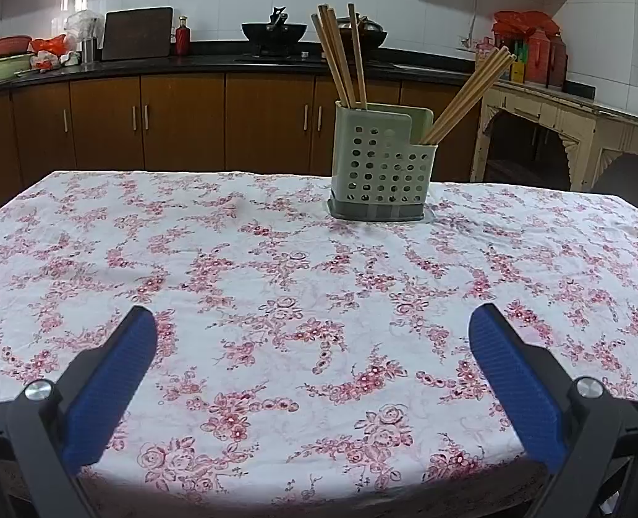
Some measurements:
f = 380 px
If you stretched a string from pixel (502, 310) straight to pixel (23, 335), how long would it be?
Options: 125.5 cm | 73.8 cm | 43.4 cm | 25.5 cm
43.4 cm
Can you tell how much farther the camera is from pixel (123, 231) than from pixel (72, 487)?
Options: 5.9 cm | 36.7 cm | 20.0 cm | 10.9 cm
36.7 cm
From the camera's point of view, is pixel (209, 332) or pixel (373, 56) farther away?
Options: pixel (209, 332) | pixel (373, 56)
pixel (373, 56)
